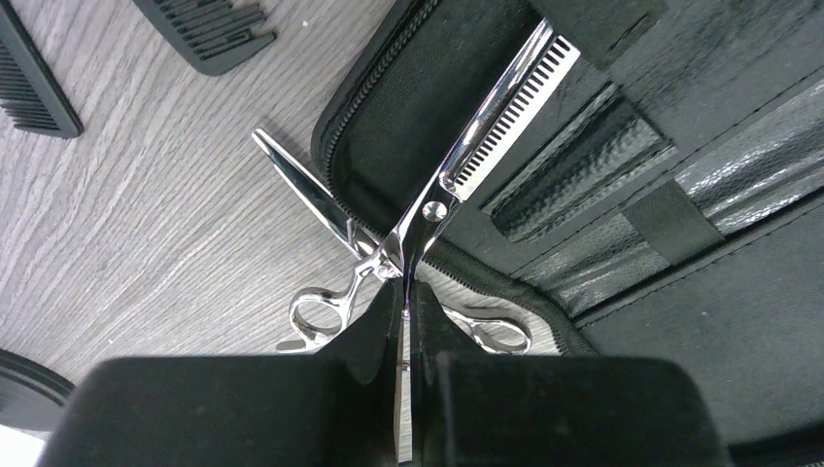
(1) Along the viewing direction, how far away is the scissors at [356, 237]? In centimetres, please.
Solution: 15.3 cm
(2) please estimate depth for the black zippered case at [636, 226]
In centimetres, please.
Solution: 13.6 cm
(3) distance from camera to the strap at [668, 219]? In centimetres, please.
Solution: 13.2 cm
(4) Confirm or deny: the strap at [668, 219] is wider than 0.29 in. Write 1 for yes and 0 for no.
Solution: 1
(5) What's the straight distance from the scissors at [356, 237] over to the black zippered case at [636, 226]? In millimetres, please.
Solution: 95 mm
